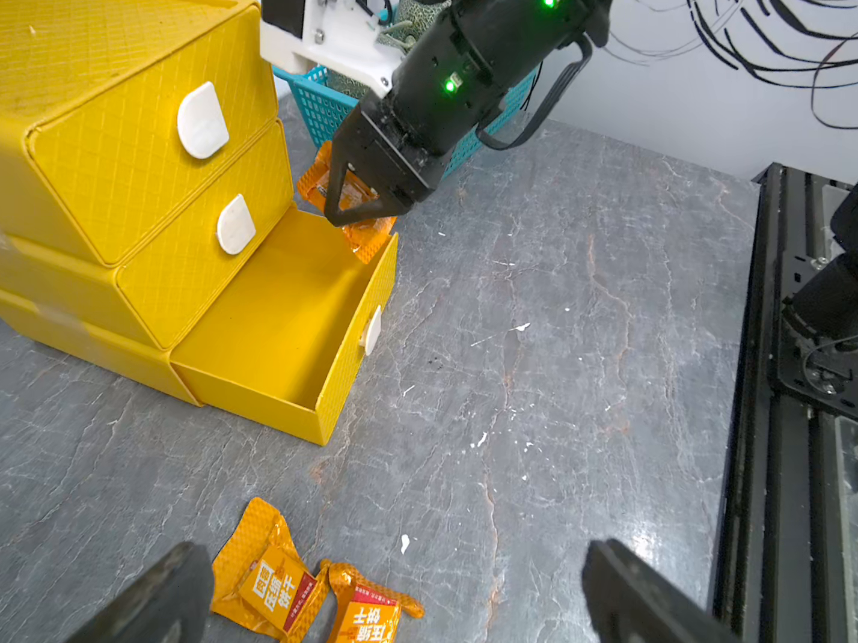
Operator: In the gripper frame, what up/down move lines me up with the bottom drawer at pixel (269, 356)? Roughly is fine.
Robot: The gripper should go 10 cm down.
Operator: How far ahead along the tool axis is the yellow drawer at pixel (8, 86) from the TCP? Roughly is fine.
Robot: About 17 cm, forward only.
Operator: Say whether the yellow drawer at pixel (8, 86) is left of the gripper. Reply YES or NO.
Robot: YES
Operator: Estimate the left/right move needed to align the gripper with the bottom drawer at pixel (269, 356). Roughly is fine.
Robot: 12 cm to the left, approximately.
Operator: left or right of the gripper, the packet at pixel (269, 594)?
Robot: That's left.
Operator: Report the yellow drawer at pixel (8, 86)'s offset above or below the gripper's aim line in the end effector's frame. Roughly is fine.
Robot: Shift 10 cm up.
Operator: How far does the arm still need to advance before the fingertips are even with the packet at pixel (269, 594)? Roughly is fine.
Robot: Around 9 cm to go.
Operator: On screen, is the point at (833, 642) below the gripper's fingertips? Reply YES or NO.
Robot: YES.
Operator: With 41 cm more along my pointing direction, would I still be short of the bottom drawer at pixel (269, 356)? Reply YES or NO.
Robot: NO
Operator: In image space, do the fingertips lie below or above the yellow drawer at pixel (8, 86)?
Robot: In the image, the fingertips are below the yellow drawer at pixel (8, 86).
